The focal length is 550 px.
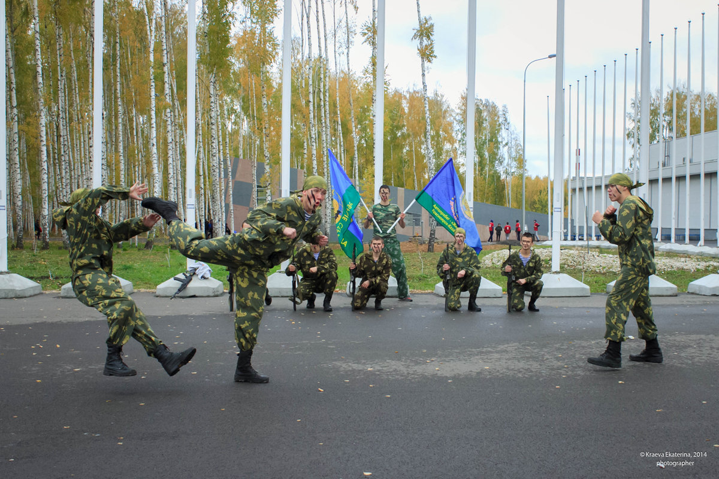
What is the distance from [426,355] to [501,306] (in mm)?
4805

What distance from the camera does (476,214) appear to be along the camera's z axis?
51688 mm

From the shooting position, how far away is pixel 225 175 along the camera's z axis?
42.3m

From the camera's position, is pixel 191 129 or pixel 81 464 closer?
pixel 81 464

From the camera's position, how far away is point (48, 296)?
11.9m

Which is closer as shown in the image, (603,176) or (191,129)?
(191,129)

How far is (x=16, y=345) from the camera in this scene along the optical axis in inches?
278

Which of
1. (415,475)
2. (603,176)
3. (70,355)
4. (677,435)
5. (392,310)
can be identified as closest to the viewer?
(415,475)

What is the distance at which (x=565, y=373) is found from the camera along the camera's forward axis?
19.1 feet

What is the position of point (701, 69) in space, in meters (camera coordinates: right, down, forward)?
(14.62, -7.28, 23.55)

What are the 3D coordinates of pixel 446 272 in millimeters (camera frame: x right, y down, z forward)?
(1635, 624, 10344)

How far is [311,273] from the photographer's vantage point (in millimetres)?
10320

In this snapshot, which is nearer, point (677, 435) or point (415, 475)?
point (415, 475)

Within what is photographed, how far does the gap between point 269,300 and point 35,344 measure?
12.2 ft

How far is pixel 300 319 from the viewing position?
9273 millimetres

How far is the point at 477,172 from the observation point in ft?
204

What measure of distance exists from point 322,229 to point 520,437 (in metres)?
31.6

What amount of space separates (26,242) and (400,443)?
36.2 meters

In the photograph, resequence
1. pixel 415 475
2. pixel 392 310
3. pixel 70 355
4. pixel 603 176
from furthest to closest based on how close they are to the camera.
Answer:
pixel 603 176, pixel 392 310, pixel 70 355, pixel 415 475

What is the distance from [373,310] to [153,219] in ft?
18.1

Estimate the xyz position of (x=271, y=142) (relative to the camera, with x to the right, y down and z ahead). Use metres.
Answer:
(-5.37, -5.91, 33.50)

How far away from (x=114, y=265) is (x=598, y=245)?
72.1 ft

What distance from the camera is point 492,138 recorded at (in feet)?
200
